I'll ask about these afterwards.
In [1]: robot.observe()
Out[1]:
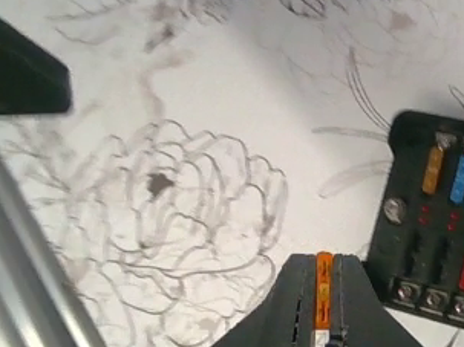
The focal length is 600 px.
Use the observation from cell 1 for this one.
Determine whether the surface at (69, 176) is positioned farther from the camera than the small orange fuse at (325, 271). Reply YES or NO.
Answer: YES
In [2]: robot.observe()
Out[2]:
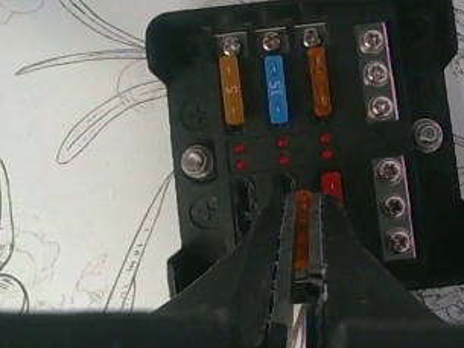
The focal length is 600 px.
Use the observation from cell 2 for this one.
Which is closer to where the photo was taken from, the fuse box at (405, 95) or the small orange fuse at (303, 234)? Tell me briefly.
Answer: The small orange fuse.
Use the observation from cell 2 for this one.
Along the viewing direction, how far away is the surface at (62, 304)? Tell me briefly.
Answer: About 20.7 cm.
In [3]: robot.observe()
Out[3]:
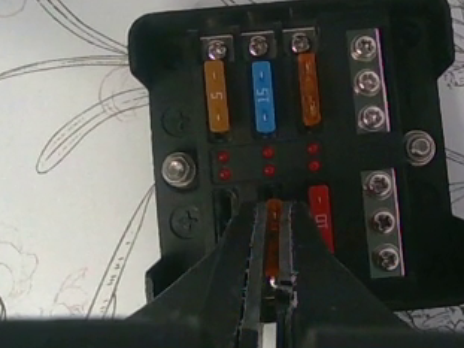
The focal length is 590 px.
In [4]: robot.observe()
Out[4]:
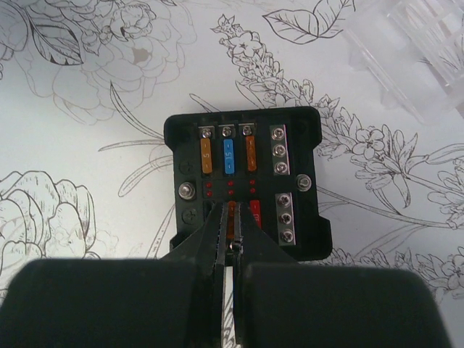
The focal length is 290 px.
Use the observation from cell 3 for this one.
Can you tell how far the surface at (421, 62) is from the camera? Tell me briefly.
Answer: About 16.0 cm from the camera.
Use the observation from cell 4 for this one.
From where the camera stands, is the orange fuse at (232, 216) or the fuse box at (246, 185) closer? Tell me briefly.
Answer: the orange fuse
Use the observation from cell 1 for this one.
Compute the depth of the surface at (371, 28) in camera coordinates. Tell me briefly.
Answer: The camera is 30.8 cm from the surface at (371, 28).
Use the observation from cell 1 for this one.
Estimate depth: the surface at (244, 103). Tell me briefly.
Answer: That's 32.8 cm.
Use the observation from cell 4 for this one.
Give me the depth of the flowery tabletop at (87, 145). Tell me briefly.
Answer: Roughly 19.2 cm from the viewpoint.
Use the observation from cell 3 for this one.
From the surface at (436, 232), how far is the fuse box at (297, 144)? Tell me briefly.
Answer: 4.6 cm or so.
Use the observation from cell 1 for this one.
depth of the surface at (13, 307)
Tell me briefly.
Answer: Somewhere near 35.9 cm.
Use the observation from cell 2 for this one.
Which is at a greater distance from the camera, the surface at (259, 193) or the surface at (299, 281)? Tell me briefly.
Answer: the surface at (259, 193)
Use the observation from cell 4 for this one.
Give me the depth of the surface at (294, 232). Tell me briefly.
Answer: Close to 15.8 cm.
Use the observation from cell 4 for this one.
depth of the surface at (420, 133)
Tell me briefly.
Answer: About 19.1 cm from the camera.
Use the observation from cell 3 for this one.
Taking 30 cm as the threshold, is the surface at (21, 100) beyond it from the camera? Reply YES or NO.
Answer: NO
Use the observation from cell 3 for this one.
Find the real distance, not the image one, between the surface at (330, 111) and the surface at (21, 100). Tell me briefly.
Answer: Approximately 10.3 cm.
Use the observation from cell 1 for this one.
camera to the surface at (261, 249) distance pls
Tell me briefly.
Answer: Estimated at 30.4 cm.
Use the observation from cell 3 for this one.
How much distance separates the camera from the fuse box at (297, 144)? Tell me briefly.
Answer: 15.8 cm.
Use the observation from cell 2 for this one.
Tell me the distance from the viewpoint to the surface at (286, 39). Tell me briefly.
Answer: The camera is 17.0 cm from the surface at (286, 39).
